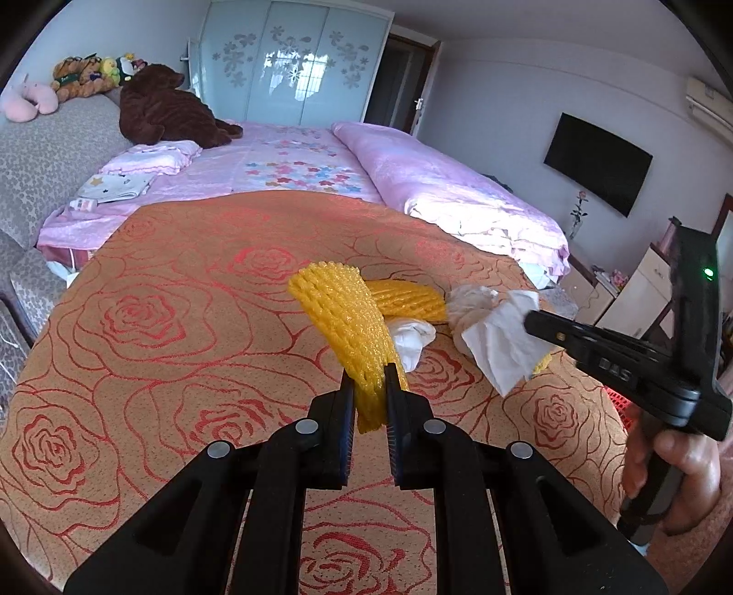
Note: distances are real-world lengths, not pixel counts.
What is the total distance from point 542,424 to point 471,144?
3.381 metres

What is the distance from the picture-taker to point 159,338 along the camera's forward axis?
0.165 meters

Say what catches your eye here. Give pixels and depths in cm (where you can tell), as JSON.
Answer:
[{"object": "TV", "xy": [596, 160]}, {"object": "orange rose-patterned table", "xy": [183, 321], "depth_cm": 18.3}, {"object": "yellow foam fruit net", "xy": [346, 321]}]

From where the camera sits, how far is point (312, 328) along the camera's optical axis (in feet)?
0.708

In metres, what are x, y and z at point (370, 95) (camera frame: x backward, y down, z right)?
(-2.977, -2.745, 0.054)

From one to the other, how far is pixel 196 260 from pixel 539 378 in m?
0.358

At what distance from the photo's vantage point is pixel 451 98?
2934 millimetres

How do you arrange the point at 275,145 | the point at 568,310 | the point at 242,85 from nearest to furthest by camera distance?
the point at 568,310 → the point at 275,145 → the point at 242,85

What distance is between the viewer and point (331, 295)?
0.115m

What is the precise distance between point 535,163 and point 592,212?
756 mm

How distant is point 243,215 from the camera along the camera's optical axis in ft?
1.051

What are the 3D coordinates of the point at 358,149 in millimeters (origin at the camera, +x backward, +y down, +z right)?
(-1164, -713, -36)

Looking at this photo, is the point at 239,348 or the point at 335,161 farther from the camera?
the point at 335,161

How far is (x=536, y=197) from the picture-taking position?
2041mm

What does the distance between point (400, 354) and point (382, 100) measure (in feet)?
13.103

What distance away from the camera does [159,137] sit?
0.816 meters

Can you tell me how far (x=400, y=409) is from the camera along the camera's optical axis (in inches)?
3.28
